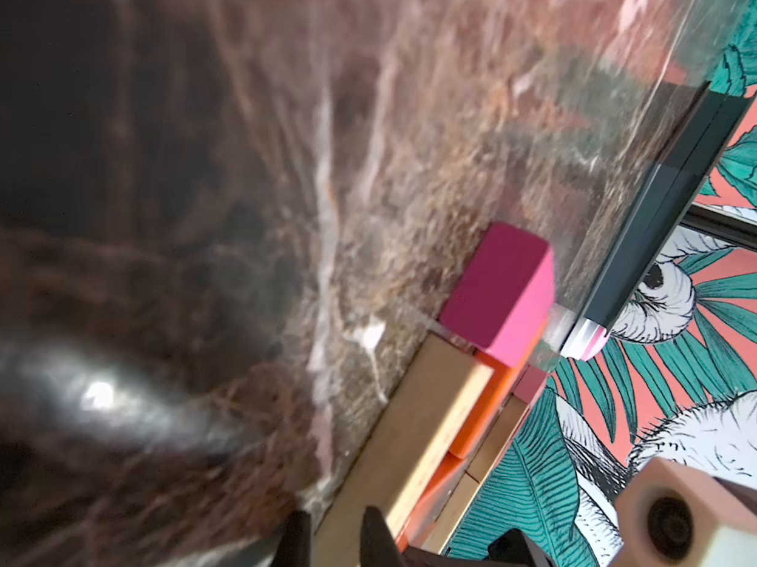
Need the left-right offset of the tan block at pixel 445,378 wrt the fingertips. I need it in cm. Digits only. Use signs: + is right.
=> 2.8
For this image, determine the depth of the tan block at pixel 445,378. I need it in cm. Digits only.
=> 9.9
Teleop question: on the wrist feed, do I drive up or down to aim at the pink block at pixel 498,305?
=> up
Along the approach axis, how far is the pink block at pixel 498,305 ahead of the jaws (cm)? Digits only.
=> 2.3
The pink block at pixel 498,305, relative to the gripper: left side or right side?
=> right
Figure out if the end effector must move up or down in its own image frame to point at the tan block at pixel 445,378.
=> up
